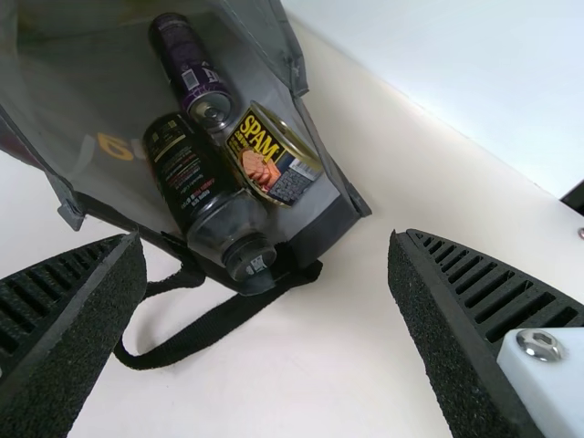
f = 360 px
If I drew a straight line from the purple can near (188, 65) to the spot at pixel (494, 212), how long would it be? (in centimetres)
about 35.2 centimetres
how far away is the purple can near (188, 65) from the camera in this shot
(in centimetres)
about 38.4 centimetres
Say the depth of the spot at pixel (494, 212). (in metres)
about 0.355 metres
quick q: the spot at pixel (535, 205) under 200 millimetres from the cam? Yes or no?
no
